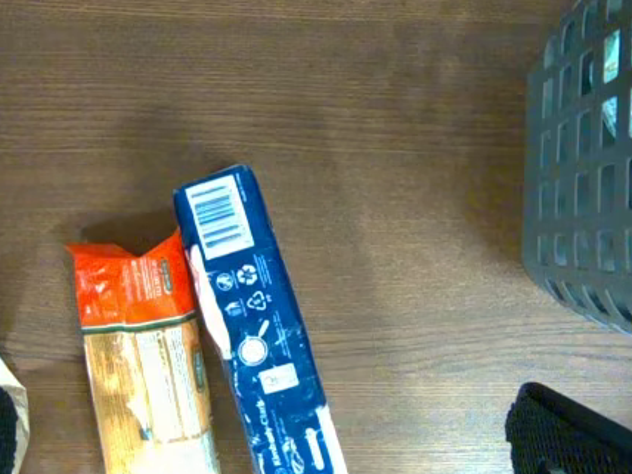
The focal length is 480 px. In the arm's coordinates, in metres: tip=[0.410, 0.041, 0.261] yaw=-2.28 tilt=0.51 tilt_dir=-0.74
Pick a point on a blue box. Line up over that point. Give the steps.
Blue box: at (254, 324)
Going straight down, the gripper lands at: (269, 314)
Offset right in the image ≈ -0.008 m
Offset up in the image ≈ -0.006 m
Image right, in the arm's axes = (cos(yaw), sin(yaw)) = (cos(-2.28), sin(-2.28)) = (-0.651, -0.759)
Image up, in the arm's axes = (-sin(yaw), cos(yaw)) = (0.759, -0.651)
Move = offset right * image right + offset up * image up = -0.008 * (-0.651, -0.759) + (-0.006) * (0.759, -0.651) = (0.001, 0.010) m
Target = tip + move = (0.410, 0.041) + (0.001, 0.010) = (0.411, 0.051) m
Distance to move = sqrt(0.001^2 + 0.010^2) = 0.010 m
Lined up already (within 0.02 m)? 0.010 < 0.02, so yes
